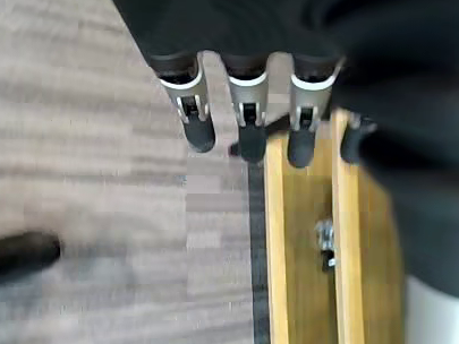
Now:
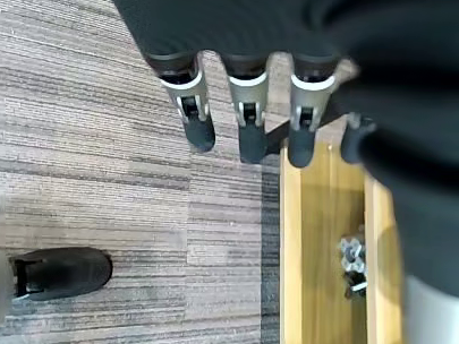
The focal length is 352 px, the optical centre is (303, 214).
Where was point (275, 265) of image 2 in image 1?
[263, 247]
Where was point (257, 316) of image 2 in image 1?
[249, 290]
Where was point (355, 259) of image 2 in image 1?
[329, 239]
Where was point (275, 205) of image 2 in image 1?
[261, 195]
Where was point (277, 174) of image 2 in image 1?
[261, 167]
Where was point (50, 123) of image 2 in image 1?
[61, 131]
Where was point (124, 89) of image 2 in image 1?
[124, 98]
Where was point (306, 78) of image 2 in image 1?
on the gripper
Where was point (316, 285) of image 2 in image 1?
[298, 263]
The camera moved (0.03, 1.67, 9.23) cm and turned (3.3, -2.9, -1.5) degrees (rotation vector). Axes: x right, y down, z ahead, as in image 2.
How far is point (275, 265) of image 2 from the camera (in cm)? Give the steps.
Same point in image 1: (263, 247)
Lens distortion: small
With the camera's turn undone = (263, 247) rotated by (-3.3, 2.9, 1.5) degrees = (280, 267)
Shift in x = 280 - 275 = 5 px, too small to triangulate
Depth ≈ 61.9 cm
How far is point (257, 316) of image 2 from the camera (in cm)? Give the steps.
Same point in image 1: (249, 290)
Lens distortion: small
With the camera's turn undone = (249, 290) rotated by (-3.3, 2.9, 1.5) degrees = (264, 310)
Shift in x = 264 - 257 = 7 px, too small to triangulate
Depth ≈ 59.7 cm
